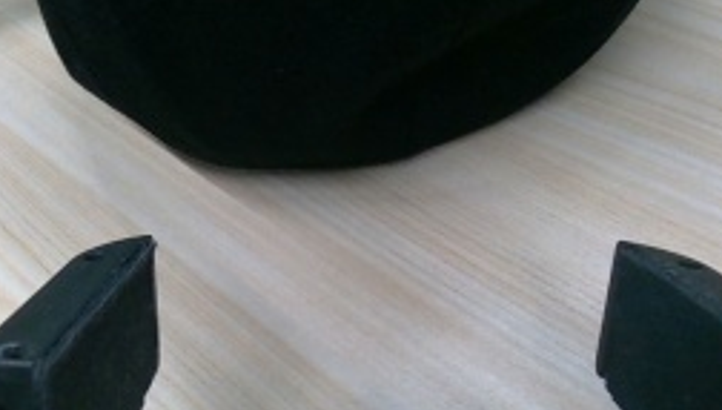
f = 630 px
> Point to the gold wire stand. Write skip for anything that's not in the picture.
skip
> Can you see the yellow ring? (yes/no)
No.
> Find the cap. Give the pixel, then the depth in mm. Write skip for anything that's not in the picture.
(356, 12), 131 mm
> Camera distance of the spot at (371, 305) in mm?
Somewhere near 140 mm.
